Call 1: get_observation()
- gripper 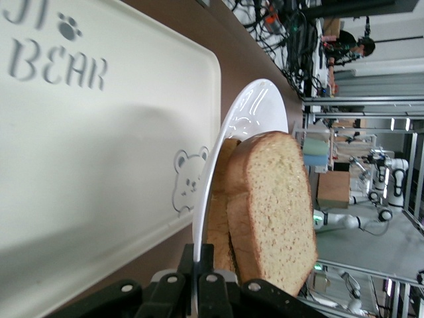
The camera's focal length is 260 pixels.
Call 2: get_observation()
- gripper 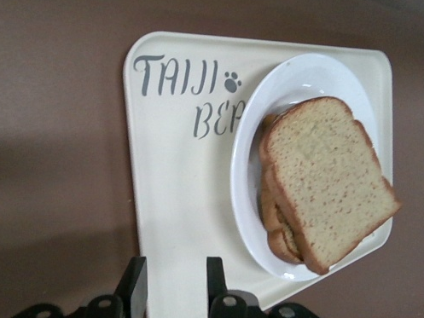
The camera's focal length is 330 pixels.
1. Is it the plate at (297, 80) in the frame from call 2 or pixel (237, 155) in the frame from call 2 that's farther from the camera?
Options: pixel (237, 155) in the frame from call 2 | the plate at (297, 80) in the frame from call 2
the plate at (297, 80) in the frame from call 2
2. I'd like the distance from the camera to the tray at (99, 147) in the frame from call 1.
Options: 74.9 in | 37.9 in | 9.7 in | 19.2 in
9.7 in
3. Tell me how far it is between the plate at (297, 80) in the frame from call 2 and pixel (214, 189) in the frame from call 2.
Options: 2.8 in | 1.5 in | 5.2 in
5.2 in
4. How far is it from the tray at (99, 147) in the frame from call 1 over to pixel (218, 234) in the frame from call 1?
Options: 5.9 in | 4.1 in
5.9 in
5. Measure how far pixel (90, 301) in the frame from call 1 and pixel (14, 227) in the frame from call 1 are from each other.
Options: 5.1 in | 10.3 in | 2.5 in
5.1 in
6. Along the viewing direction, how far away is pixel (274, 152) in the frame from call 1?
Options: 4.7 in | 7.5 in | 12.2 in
7.5 in
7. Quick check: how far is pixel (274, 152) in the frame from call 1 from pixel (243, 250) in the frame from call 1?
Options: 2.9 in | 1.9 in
2.9 in
